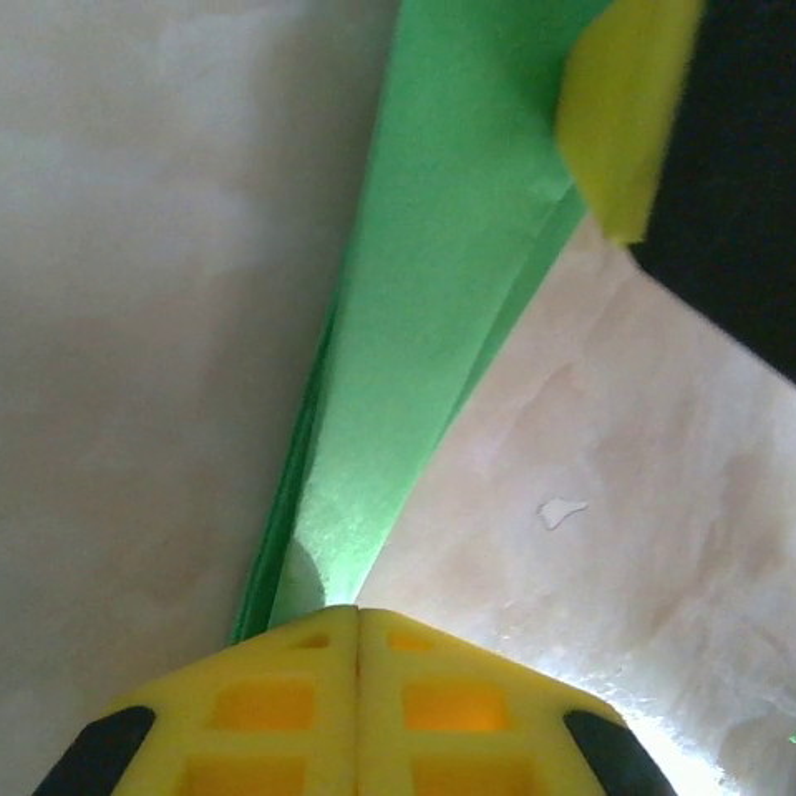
Measure the gap from the fingertips to the sheet at x=431, y=332. I need it in cm. A rough figure will do. Just the number. 5
